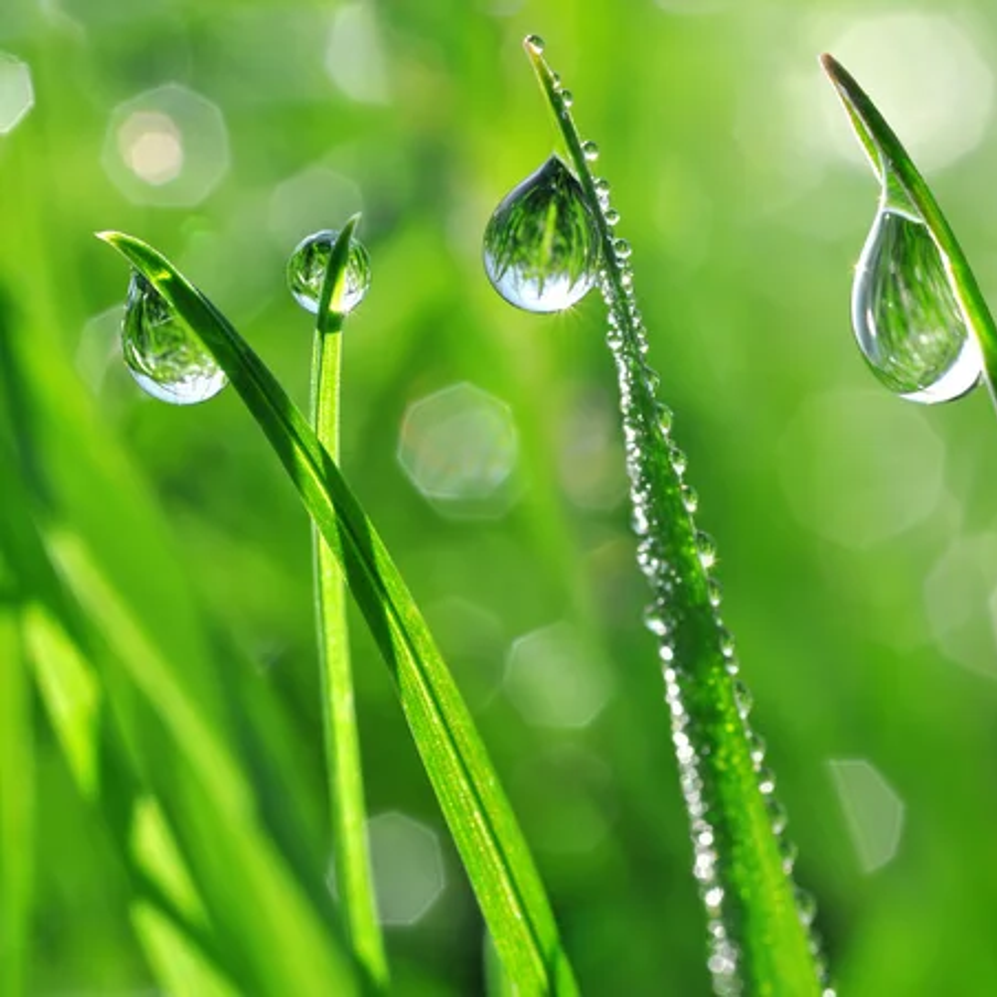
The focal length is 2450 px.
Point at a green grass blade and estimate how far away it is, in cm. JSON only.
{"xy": [698, 660], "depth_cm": 5.4}
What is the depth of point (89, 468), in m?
0.075
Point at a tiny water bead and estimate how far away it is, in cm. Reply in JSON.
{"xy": [912, 314], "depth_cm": 5.4}
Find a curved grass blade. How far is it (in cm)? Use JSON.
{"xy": [338, 645], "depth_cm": 5.8}
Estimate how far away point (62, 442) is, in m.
0.075
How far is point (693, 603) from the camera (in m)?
0.054
